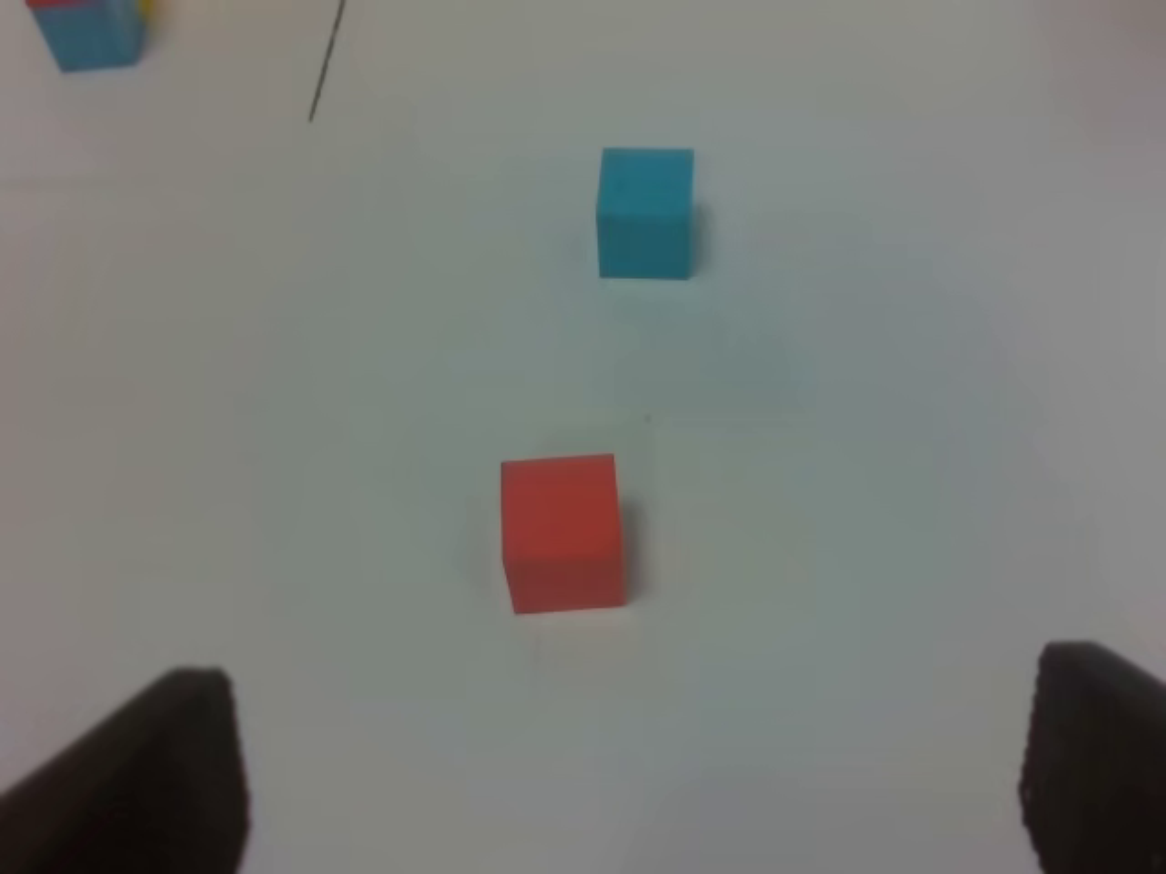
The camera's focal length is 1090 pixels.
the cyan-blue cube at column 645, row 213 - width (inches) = 1.6
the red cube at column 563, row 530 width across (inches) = 1.6
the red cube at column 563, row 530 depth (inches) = 14.4
